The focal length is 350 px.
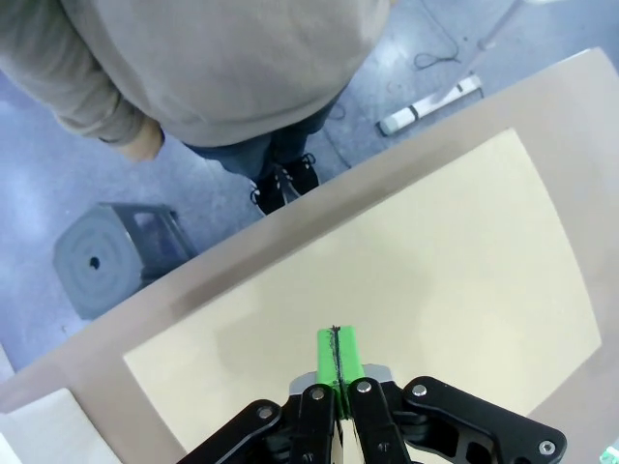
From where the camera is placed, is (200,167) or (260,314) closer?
(260,314)

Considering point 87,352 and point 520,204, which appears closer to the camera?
point 520,204

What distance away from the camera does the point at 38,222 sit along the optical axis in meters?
1.271

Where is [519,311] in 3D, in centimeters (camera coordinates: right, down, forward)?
(15.7, 5.5, 22.6)

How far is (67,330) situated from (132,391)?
4.247 ft

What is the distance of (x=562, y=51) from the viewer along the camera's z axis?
1.319m

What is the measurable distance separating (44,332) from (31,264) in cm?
31.8

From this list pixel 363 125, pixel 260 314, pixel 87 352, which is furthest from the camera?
pixel 363 125

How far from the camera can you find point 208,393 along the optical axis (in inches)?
8.32

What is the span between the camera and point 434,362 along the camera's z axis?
221 mm

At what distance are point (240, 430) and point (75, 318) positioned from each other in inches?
61.52

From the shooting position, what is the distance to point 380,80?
1.268m

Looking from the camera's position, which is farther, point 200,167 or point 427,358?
point 200,167

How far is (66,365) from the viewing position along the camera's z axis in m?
0.326

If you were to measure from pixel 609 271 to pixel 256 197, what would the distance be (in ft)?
3.420

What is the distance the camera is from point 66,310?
1.259 metres

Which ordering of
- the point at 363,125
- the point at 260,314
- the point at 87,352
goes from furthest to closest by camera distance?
the point at 363,125 > the point at 87,352 > the point at 260,314

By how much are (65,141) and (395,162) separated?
62.02 inches

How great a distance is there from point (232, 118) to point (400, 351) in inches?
11.45

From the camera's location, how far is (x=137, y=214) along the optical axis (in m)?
0.962

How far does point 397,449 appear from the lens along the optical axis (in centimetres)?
7.4

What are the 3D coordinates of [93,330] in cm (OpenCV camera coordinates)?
(-23.9, 10.3, 32.9)

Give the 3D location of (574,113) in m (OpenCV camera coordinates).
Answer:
(0.365, -0.170, 0.363)
